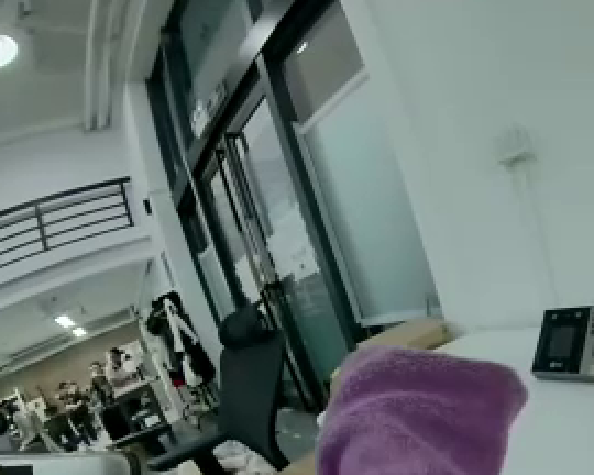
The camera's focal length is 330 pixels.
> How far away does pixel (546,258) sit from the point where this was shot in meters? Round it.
0.7 m
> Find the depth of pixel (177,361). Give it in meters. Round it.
3.7 m
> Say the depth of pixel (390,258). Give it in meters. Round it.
1.7 m
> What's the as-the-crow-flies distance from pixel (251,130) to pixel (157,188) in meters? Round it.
2.2 m
